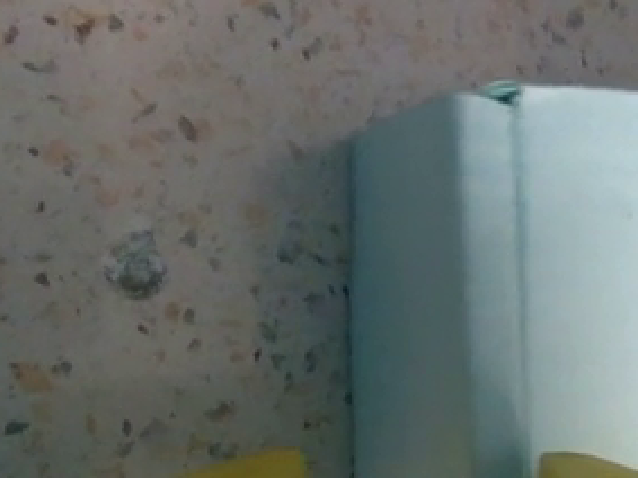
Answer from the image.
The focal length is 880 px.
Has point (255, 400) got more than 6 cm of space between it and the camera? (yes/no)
yes

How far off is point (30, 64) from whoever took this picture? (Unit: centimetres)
It's about 11.6 cm away.

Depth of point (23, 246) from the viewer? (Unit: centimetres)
About 11.6 cm from the camera.

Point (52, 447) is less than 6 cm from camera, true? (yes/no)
no

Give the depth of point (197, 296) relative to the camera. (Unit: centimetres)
Roughly 12.3 cm.

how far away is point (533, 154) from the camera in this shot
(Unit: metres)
I'd estimate 0.096 m.

